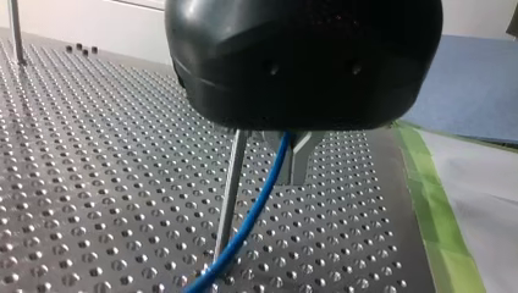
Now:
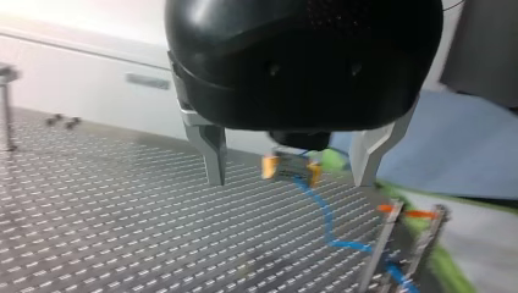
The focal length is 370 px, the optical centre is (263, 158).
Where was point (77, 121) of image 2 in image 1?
[96, 50]
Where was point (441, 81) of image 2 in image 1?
[510, 32]
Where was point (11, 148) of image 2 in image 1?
[20, 61]
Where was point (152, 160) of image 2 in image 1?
[149, 81]
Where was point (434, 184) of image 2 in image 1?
[465, 129]
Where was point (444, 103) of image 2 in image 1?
[503, 51]
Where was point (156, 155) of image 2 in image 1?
[156, 78]
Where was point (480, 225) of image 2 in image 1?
[506, 168]
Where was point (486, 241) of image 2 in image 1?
[505, 181]
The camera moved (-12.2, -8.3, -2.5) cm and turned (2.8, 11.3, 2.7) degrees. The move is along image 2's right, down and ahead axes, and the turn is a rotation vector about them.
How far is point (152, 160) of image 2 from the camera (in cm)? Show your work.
Match in image 1: (149, 81)
Lens distortion: small
Corrected for the turn = (149, 81) rotated by (-2.8, -11.3, -2.7) degrees = (61, 102)
Parallax in x = 61 - 152 = -91 px
Pixels from centre = 61 - 263 = -202 px
Depth = (focal length * move right - pixels from centre * move ahead) / parallax = (370 * (-12.2) - (-202) * (-2.5)) / (-91) = (-4514 - 505) / (-91) = -5019 / (-91) = 55.2 cm
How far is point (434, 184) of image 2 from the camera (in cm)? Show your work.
Match in image 1: (465, 129)
Lens distortion: small
Corrected for the turn = (465, 129) rotated by (-2.8, -11.3, -2.7) degrees = (377, 142)
Parallax in x = 377 - 434 = -57 px
Pixels from centre = 377 - 263 = 114 px
Depth = (focal length * move right - pixels from centre * move ahead) / parallax = (370 * (-12.2) - 114 * (-2.5)) / (-57) = (-4514 - (-285)) / (-57) = -4229 / (-57) = 74.2 cm
